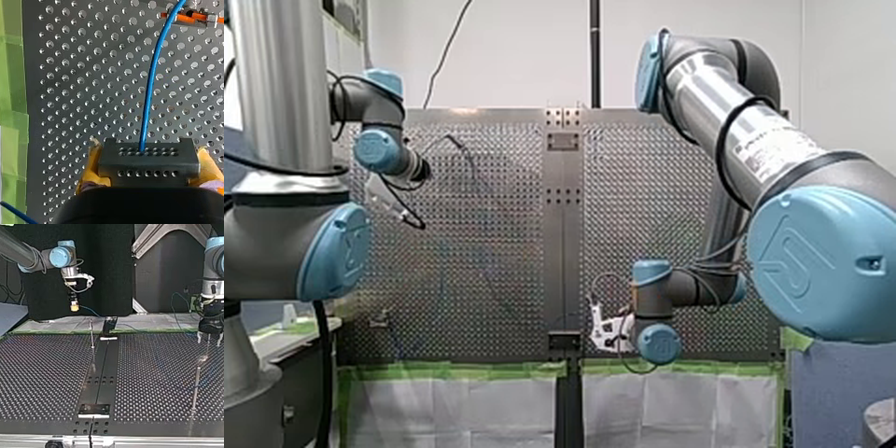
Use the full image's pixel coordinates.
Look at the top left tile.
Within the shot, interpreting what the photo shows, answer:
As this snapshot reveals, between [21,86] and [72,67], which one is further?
[21,86]

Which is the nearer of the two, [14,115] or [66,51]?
[66,51]

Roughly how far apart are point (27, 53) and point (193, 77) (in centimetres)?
21.1

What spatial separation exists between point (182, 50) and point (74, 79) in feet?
0.47

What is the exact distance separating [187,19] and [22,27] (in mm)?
249

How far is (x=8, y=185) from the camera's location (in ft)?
1.51

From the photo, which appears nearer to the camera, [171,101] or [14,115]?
[171,101]

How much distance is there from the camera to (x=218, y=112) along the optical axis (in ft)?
1.13

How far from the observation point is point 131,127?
1.243ft

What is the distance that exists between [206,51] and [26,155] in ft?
0.96

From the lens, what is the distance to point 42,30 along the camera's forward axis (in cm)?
35.8

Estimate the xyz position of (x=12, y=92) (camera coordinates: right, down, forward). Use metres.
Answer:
(-0.132, -0.027, 0.398)

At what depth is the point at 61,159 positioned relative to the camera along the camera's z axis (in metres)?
0.42

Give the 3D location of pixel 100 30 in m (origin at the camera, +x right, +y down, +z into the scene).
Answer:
(-0.013, -0.097, 0.342)

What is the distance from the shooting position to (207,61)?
32.7 centimetres

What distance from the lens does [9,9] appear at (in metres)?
0.36

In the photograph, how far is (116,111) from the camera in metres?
0.38
